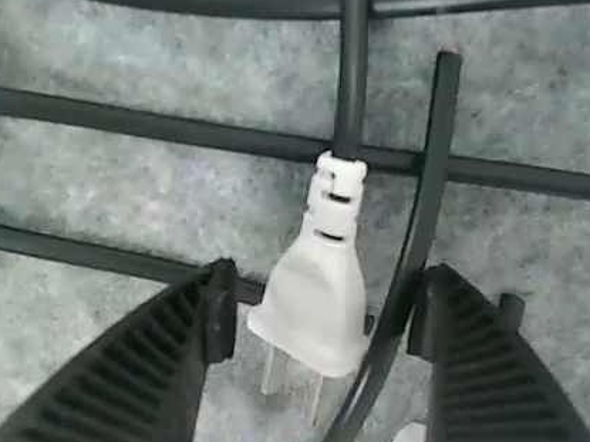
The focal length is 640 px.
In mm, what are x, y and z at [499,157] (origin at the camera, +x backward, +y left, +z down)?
(-134, -43, -13)

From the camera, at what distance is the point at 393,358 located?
0.135 metres

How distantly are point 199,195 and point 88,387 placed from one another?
49mm

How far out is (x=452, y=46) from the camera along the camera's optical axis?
0.414 feet

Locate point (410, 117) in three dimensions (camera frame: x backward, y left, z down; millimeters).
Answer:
(-130, -24, -21)

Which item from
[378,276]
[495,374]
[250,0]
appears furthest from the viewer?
[378,276]

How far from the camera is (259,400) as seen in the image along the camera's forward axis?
5.84 inches

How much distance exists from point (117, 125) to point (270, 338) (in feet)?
0.169

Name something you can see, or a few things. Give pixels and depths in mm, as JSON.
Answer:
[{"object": "white two-prong plug", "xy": [313, 300], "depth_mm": 121}]

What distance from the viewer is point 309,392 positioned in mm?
149

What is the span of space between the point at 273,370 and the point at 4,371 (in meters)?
0.058

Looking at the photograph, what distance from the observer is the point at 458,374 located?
3.83 inches

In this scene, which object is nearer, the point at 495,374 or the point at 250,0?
the point at 495,374

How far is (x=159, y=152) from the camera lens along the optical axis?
12.9 centimetres

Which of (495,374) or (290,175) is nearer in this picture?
(495,374)

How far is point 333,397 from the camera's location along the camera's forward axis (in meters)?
0.150

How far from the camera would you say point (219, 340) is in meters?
0.118
